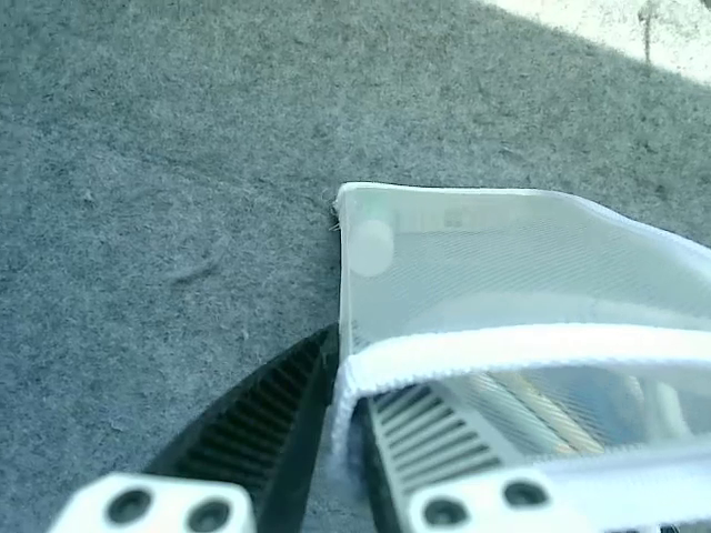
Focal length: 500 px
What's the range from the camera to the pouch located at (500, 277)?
26.5 centimeters.

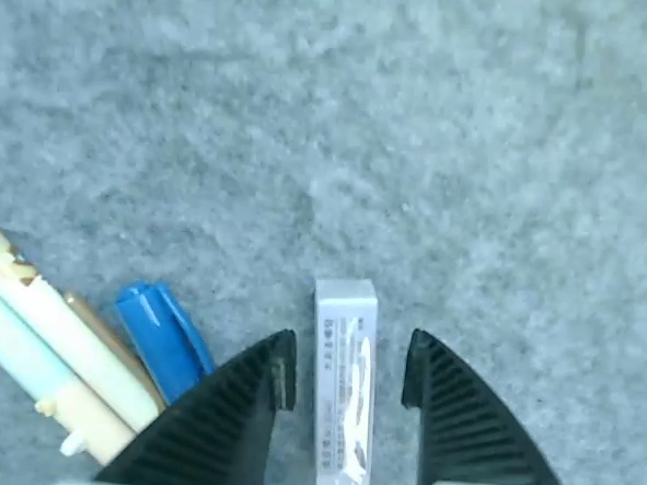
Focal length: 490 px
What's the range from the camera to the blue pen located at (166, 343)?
13.4 centimeters.

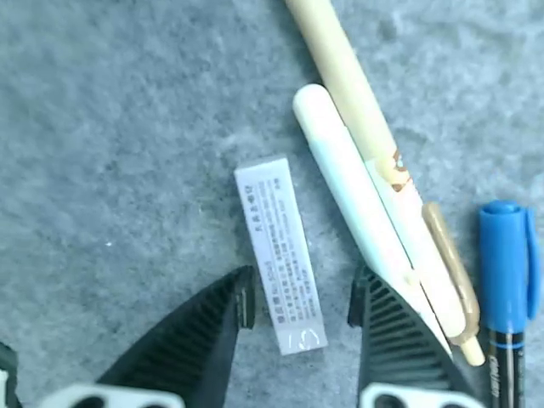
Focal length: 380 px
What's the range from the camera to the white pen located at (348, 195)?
11.5 centimeters.

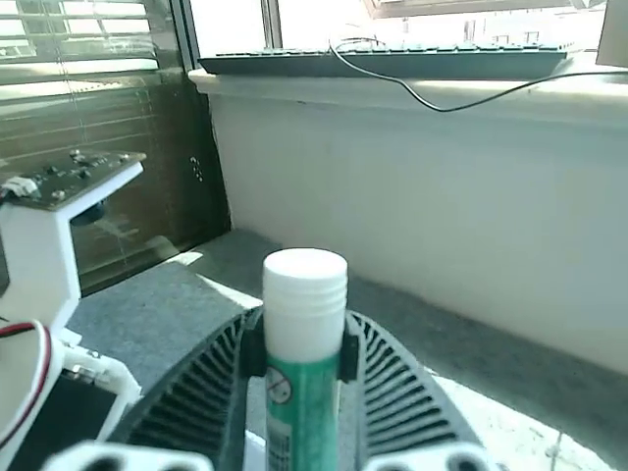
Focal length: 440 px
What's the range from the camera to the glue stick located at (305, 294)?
10.9 centimeters.

